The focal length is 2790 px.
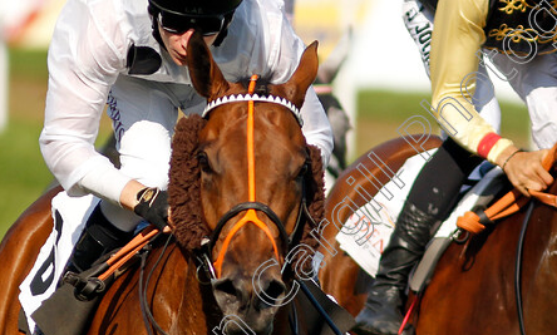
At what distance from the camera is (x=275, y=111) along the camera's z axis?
21.7ft

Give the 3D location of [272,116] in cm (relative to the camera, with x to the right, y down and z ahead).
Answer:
(-1, -12, 660)

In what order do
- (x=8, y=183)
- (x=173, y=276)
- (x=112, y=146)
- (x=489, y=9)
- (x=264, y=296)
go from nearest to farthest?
(x=264, y=296) → (x=173, y=276) → (x=489, y=9) → (x=112, y=146) → (x=8, y=183)

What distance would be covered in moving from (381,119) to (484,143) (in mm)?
17303

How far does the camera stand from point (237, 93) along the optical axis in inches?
266

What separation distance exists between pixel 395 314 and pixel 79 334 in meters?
2.10

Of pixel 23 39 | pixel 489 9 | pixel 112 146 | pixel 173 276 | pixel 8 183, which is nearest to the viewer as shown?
pixel 173 276

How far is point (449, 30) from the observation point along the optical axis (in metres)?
9.14

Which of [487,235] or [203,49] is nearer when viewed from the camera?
[203,49]

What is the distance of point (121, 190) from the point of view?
7288 mm

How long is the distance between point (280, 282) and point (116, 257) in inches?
70.4

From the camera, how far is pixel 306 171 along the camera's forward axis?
6.58 m

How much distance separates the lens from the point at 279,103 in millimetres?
6691

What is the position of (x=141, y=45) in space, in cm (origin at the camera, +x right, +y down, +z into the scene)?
(-38, -33, 768)

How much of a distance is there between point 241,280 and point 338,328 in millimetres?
1816

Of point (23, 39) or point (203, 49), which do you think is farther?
point (23, 39)

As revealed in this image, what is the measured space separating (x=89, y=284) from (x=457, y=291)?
84.0 inches

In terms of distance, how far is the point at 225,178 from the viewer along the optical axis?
21.1ft

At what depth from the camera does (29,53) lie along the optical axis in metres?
35.1

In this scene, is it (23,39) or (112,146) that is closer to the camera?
(112,146)

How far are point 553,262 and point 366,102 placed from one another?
19653 millimetres

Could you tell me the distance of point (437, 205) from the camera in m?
9.67

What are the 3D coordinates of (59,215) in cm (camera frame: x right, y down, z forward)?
(-68, 15, 872)
